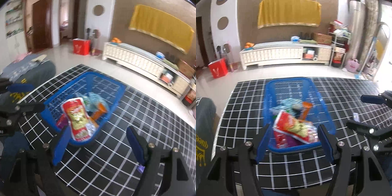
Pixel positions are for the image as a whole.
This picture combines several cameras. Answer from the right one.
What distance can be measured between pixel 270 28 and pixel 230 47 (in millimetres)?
931

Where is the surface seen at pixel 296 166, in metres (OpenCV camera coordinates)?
(0.007, 0.219, 0.239)

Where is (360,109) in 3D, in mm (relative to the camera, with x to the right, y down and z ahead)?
(365, 61, 413)

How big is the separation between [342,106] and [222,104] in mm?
1322

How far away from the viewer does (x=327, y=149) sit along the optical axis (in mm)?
75

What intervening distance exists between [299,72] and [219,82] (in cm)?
150.8

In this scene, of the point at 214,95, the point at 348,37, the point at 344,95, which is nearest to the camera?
the point at 344,95

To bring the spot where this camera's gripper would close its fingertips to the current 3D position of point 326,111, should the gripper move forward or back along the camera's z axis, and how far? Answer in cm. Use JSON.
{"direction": "forward", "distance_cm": 11.7}

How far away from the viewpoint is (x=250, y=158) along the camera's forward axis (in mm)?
57

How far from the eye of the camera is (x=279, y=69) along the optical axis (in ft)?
5.049

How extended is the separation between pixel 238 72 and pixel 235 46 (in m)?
0.620

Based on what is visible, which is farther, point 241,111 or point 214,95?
point 214,95

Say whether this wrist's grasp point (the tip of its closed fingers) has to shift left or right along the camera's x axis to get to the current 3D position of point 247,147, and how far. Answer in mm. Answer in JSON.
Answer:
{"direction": "left", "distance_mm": 42}

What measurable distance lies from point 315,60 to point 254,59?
1.158m

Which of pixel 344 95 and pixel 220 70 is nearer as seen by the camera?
pixel 344 95

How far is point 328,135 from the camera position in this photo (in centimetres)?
8.8

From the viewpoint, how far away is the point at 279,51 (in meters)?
1.444

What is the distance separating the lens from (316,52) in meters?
1.602

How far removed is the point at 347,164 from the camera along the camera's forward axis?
47 mm

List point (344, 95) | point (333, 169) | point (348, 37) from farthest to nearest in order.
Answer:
point (348, 37)
point (344, 95)
point (333, 169)

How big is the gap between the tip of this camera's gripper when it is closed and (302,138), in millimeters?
144

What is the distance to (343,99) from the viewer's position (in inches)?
18.16

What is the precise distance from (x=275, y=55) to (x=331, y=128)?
5.197 ft

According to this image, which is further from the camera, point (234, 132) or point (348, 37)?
point (348, 37)

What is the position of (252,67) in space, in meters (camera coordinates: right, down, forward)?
(-0.826, -0.620, 1.635)

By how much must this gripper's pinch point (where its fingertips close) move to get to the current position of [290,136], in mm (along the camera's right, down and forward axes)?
(-12, 79, 137)

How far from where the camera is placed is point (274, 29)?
4.578 ft
